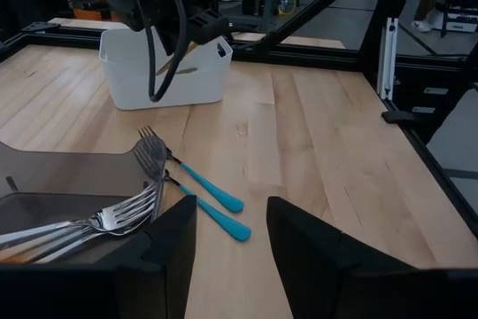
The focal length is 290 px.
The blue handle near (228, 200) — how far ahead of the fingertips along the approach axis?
186 mm

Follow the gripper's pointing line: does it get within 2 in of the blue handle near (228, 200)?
no

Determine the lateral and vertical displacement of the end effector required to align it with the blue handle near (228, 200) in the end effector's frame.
right by 10 mm, down by 91 mm

